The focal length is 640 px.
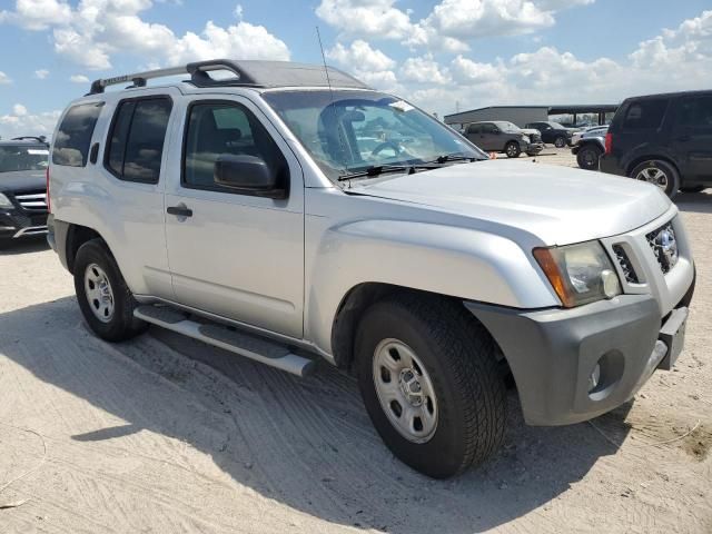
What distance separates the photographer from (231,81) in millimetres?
4109

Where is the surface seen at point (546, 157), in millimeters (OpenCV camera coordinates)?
(8521, -4894, 28375)

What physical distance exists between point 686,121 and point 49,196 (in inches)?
390

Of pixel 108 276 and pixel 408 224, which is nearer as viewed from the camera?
pixel 408 224

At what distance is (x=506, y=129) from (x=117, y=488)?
2937cm

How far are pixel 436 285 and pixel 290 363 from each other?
1122mm

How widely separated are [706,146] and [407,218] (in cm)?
951

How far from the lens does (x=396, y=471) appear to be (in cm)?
320

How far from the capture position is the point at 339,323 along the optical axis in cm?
334

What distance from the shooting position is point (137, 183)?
454 centimetres

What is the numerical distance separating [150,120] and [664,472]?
3.90 metres

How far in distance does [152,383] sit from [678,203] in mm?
10275

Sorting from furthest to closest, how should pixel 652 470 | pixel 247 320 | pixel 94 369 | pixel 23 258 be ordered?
pixel 23 258, pixel 94 369, pixel 247 320, pixel 652 470

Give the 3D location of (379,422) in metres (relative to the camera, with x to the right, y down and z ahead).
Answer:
(0.12, 0.80, 3.28)

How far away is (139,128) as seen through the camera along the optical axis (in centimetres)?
468

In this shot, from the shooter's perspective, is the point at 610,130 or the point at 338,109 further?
the point at 610,130

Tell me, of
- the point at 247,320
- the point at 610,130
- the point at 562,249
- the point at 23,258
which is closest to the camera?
the point at 562,249

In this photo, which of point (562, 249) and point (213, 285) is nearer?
point (562, 249)

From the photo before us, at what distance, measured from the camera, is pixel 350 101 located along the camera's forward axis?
4105 mm

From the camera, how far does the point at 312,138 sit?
3594 millimetres

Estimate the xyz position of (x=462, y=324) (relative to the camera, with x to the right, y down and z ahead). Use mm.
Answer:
(472, 255, 2822)

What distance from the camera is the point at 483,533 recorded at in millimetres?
2721

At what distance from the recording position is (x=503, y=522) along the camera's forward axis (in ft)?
9.15
